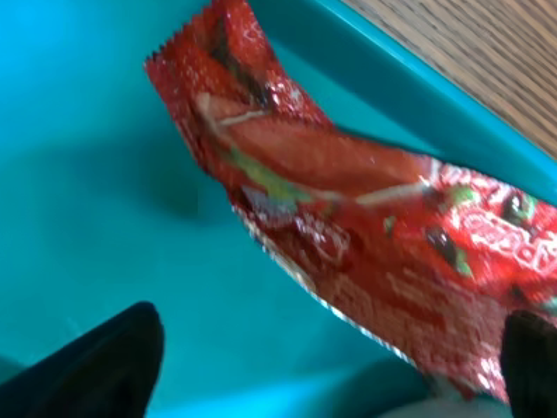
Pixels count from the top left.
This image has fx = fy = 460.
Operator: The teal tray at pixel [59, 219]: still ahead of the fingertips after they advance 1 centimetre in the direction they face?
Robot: yes
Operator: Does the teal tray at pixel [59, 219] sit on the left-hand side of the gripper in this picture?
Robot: yes
